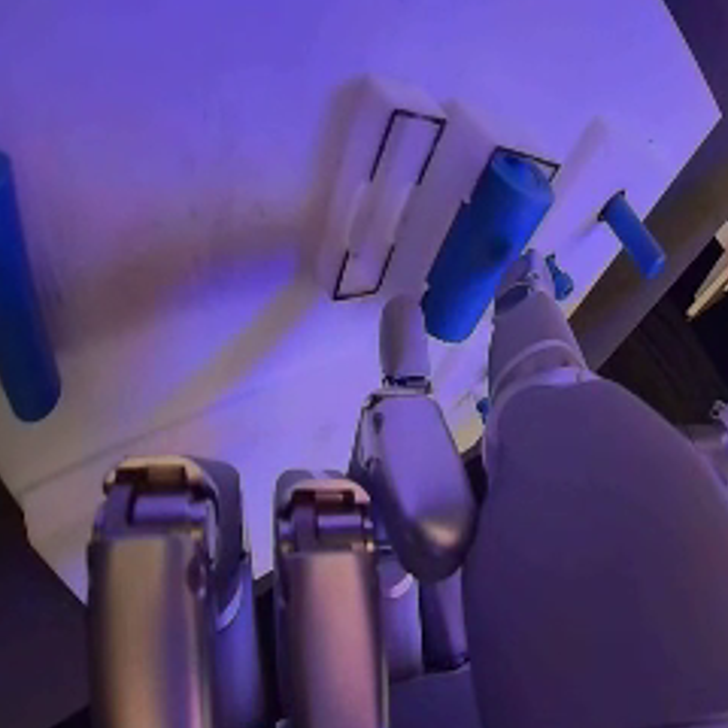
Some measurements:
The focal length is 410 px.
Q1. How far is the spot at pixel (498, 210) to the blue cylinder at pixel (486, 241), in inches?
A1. 0.4 in.

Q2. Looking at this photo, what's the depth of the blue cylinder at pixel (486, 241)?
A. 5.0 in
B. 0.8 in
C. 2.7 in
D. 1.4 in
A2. A

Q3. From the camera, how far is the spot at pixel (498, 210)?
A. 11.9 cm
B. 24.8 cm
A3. A

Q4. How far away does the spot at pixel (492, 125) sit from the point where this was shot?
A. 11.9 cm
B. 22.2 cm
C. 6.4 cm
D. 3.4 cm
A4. A

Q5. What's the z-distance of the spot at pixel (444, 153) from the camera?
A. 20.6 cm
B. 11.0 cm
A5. B

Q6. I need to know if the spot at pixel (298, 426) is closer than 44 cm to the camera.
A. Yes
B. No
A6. A

